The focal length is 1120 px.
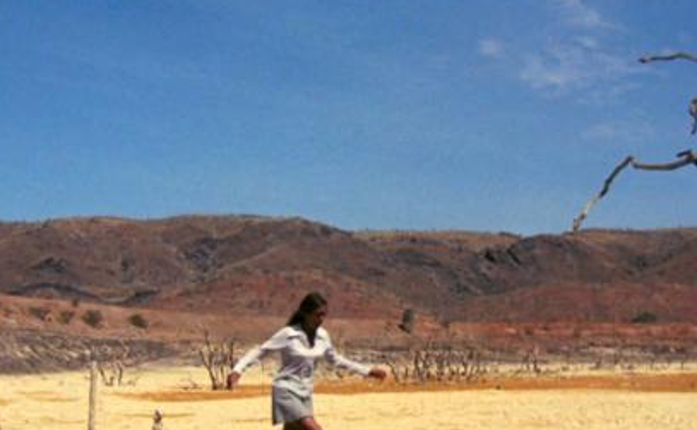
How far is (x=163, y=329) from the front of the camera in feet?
198

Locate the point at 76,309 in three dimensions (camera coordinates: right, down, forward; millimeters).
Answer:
(-14122, 4886, 57441)

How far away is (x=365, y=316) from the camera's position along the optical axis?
246 feet

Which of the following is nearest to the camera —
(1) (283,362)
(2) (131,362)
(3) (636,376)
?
(1) (283,362)

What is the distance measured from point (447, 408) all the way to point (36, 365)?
2435cm

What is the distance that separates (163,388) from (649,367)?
22473 mm

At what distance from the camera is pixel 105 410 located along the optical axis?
24832mm

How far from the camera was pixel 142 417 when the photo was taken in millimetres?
22985

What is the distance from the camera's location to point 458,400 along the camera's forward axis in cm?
2683

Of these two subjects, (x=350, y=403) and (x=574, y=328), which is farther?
(x=574, y=328)

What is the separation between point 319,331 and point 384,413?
14.3 meters

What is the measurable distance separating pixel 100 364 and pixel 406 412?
22.6m

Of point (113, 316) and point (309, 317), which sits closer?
point (309, 317)

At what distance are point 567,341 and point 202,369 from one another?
25100mm

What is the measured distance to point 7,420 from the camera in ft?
71.9

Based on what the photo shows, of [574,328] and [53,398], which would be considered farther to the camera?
[574,328]

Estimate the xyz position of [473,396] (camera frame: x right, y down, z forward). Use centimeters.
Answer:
(317, 461, 2821)

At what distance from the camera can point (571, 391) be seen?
3009cm

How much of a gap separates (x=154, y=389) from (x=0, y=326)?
16.2 m

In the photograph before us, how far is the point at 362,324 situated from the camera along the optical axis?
218 feet

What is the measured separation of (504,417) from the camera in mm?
21386

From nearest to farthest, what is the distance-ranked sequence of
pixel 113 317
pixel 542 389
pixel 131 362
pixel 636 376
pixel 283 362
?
pixel 283 362
pixel 542 389
pixel 636 376
pixel 131 362
pixel 113 317

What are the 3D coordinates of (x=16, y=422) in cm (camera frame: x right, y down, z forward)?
(-648, 404, 2151)
